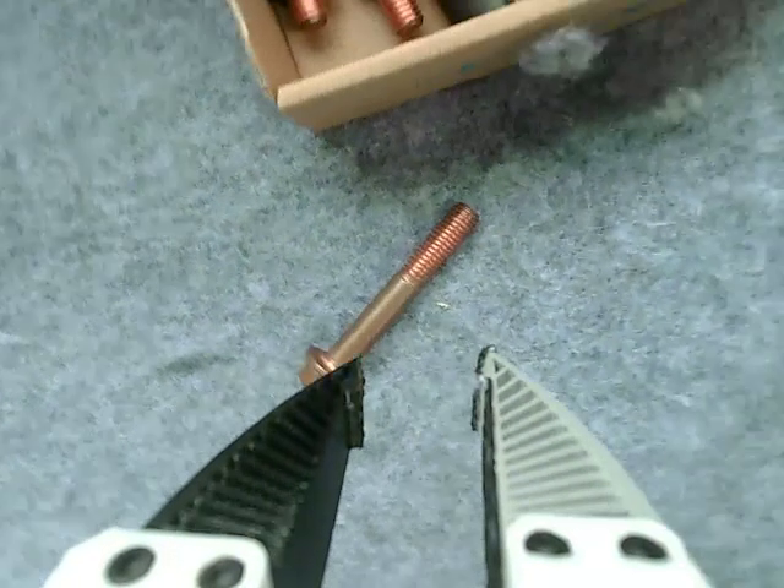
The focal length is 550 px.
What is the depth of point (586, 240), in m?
0.17
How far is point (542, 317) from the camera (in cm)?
17.9
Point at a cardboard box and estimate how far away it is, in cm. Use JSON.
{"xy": [347, 70], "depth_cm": 12.0}
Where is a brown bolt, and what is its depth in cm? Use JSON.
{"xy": [380, 315], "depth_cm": 17.4}
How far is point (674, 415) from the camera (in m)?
0.18
